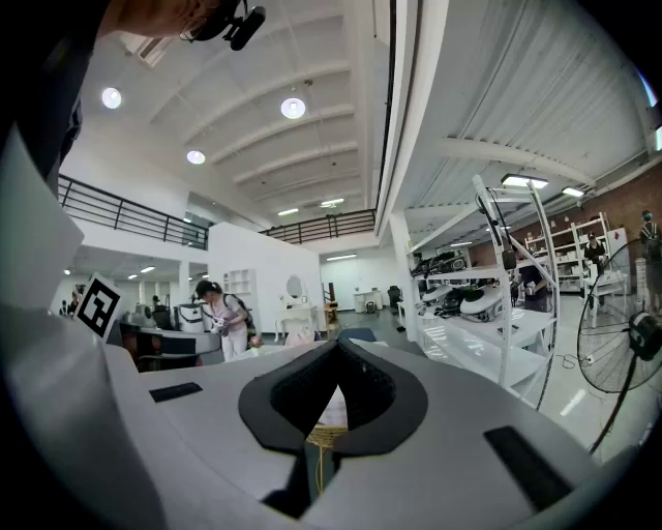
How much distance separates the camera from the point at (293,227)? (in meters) About 5.75 meters
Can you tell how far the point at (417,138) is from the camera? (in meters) About 1.08 meters
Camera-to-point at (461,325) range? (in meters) About 1.05 meters
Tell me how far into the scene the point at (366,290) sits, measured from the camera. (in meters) About 6.02 meters
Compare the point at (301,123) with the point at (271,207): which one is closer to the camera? The point at (301,123)
